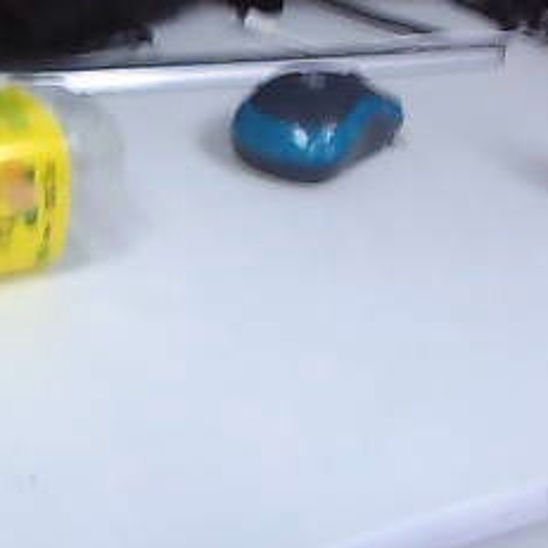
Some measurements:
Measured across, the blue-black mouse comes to 4.9 cm.
